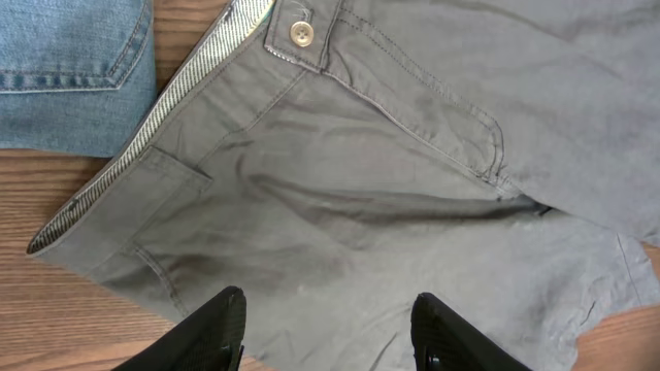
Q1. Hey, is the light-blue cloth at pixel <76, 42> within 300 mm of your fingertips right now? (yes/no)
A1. yes

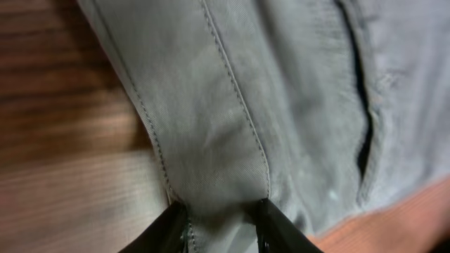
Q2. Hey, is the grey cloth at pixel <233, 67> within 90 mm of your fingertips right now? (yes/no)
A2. yes

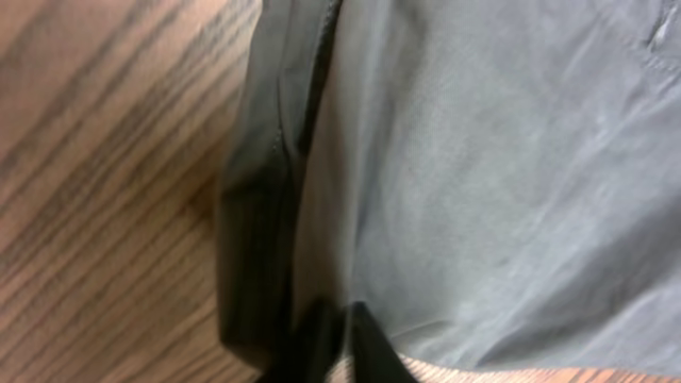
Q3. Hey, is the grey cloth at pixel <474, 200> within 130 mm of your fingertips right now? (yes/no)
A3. yes

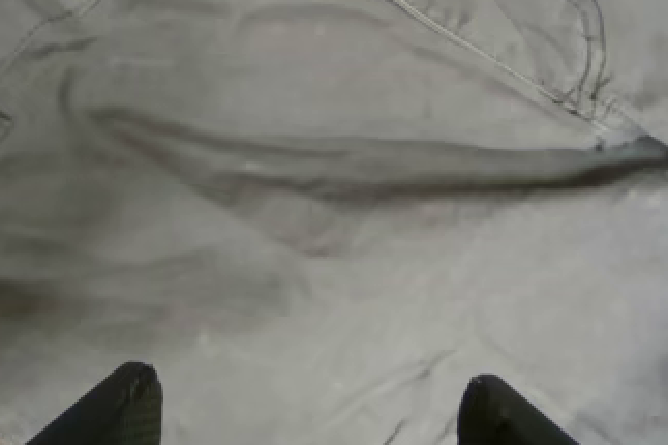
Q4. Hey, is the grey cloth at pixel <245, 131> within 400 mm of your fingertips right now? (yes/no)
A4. yes

